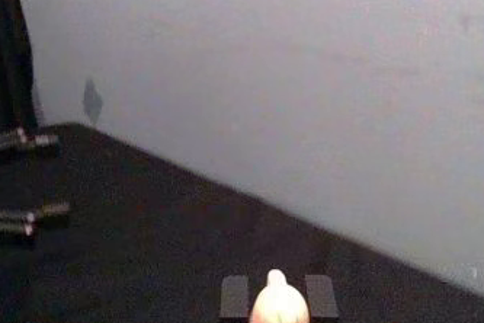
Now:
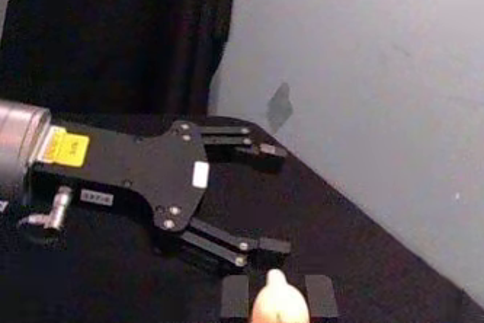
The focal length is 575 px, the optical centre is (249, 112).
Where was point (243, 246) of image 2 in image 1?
[31, 218]
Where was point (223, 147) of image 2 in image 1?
[3, 151]
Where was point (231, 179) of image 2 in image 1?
[60, 175]
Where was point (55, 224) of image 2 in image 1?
out of view
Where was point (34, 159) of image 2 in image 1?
out of view
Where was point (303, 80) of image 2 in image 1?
[102, 70]
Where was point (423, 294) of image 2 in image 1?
[228, 213]
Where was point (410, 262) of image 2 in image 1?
[218, 192]
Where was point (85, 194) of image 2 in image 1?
out of view
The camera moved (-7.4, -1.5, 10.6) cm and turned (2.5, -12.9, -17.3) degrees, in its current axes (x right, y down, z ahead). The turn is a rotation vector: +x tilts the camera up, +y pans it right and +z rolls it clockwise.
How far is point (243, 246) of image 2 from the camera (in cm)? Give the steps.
Same point in image 1: (31, 218)
Lens distortion: small
Corrected for the turn = (31, 218) rotated by (-2.5, 12.9, 17.3) degrees = (143, 189)
Disparity in x = 143 - 243 = -100 px
Pixels from centre = 143 - 249 = -106 px
Depth = (focal length * move right - pixels from centre * move ahead) / disparity = (575 * (-7.4) - (-106) * 10.6) / (-100) = (-4255 - (-1123.6)) / (-100) = -3131.4 / (-100) = 31.3 cm
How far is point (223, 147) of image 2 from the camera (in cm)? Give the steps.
Same point in image 1: (3, 151)
Lens distortion: small
Corrected for the turn = (3, 151) rotated by (-2.5, 12.9, 17.3) degrees = (139, 121)
Disparity in x = 139 - 223 = -84 px
Pixels from centre = 139 - 249 = -110 px
Depth = (focal length * move right - pixels from centre * move ahead) / disparity = (575 * (-7.4) - (-110) * 10.6) / (-84) = (-4255 - (-1166)) / (-84) = -3089 / (-84) = 36.8 cm
